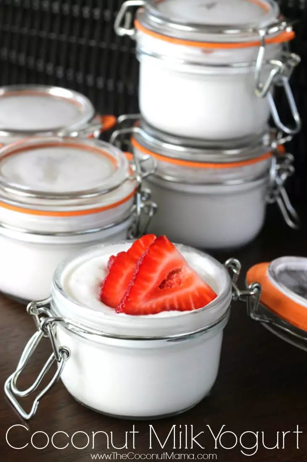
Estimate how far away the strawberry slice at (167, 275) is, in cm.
60.5
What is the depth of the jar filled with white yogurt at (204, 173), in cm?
73.6
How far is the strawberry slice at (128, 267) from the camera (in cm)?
61.4
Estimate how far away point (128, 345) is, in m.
0.599
